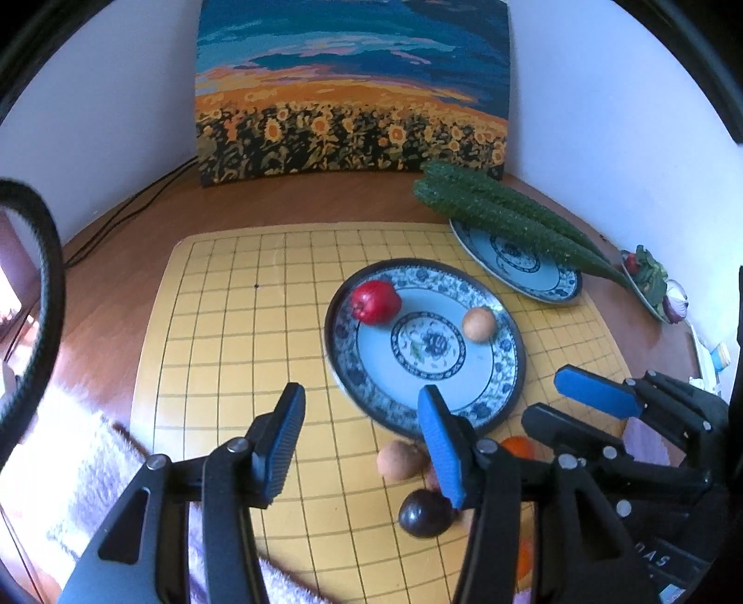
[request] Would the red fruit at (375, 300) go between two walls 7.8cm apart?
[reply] yep
